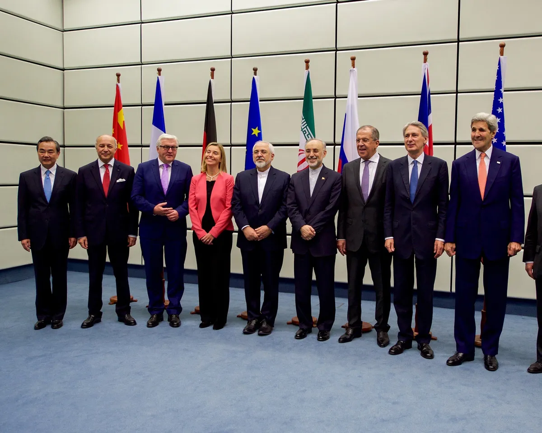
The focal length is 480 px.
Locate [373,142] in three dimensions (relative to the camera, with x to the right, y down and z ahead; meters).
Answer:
(0.74, -0.54, 3.47)

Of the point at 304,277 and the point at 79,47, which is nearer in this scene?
the point at 304,277

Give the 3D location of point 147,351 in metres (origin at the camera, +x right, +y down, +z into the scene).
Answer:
(-0.86, 0.93, 3.31)

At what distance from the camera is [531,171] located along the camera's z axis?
4.46 metres

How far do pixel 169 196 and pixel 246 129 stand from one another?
6.27 feet

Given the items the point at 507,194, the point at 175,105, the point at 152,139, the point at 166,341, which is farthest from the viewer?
the point at 175,105

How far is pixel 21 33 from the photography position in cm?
568

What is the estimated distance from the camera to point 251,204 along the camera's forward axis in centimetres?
371

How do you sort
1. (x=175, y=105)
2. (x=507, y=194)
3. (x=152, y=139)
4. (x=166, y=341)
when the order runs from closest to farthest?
(x=507, y=194) < (x=166, y=341) < (x=152, y=139) < (x=175, y=105)

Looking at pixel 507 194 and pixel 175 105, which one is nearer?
pixel 507 194

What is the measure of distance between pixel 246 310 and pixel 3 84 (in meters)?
3.88

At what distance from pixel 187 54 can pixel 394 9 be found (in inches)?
95.1

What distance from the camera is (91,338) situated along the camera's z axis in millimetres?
3568

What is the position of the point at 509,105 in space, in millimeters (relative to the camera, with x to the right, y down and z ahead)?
(2250, -1045, 4500)

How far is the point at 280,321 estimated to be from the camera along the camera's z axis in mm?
4113

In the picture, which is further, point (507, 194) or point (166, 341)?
point (166, 341)

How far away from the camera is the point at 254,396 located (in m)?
2.58

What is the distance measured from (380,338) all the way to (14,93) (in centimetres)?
495

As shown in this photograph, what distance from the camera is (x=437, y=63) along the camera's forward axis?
15.5 feet

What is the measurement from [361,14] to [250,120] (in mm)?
1662

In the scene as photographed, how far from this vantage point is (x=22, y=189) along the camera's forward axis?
12.4ft

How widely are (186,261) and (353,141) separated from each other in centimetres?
261

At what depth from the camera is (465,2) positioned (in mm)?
4594
